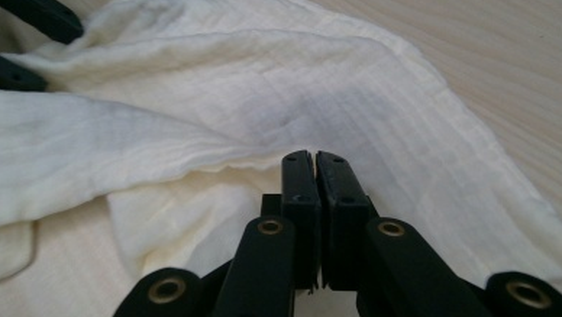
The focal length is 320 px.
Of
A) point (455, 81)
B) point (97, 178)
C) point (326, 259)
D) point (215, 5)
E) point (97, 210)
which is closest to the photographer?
point (326, 259)

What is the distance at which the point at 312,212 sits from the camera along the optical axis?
7.6cm

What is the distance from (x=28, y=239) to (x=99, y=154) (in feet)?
0.210

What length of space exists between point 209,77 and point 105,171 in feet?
0.276

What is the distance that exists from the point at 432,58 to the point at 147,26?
17.0cm

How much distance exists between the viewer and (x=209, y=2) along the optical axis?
0.664 feet

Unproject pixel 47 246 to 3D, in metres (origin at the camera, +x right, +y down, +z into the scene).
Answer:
(-0.101, 0.038, 0.136)

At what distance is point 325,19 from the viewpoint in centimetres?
19.3

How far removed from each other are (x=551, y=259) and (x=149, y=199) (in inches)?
6.29

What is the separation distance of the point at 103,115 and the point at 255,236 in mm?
86

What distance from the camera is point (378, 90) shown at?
0.167 m

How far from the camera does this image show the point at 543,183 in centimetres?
14.2

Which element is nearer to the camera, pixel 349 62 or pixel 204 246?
pixel 204 246

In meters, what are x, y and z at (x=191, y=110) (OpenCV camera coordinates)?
(-0.047, -0.025, 0.165)

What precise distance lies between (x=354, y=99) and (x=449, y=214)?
0.235 ft

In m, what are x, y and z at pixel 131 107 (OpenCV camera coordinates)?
(-0.062, -0.021, 0.130)

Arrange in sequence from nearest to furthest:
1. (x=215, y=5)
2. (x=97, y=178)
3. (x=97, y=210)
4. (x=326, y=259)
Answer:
(x=326, y=259), (x=97, y=178), (x=97, y=210), (x=215, y=5)

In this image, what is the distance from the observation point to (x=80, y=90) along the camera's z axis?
17.2 cm

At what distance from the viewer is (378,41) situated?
0.183 m

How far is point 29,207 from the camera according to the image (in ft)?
0.413

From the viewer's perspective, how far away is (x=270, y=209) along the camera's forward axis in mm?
85

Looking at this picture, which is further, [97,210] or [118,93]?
[118,93]
